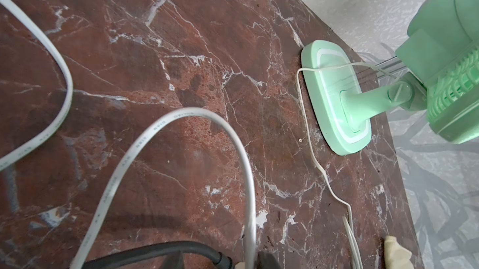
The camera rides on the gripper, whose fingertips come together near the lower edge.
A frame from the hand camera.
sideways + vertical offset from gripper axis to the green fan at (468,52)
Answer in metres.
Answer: You'd move 0.288 m to the right and 0.056 m up.
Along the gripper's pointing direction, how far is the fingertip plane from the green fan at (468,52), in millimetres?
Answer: Approximately 208 mm.
